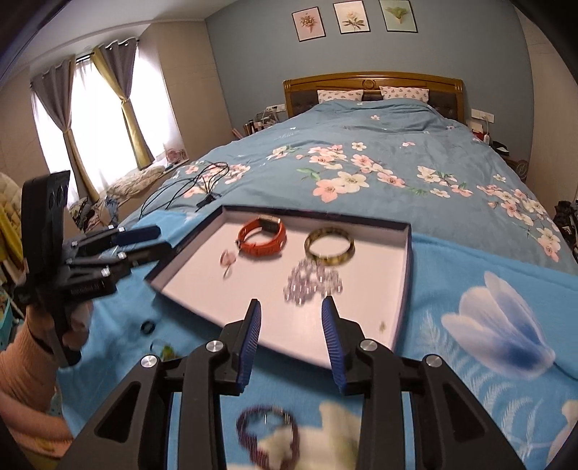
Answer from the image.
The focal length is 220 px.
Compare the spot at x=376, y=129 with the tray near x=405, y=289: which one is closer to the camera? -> The tray near x=405, y=289.
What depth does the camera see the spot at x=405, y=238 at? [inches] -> 9.6 in.
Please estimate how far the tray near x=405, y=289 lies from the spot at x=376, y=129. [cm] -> 118.1 cm.
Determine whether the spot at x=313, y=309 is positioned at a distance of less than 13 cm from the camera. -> No.
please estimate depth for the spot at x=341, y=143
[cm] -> 78.3 cm.
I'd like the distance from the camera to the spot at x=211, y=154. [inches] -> 47.1 in.
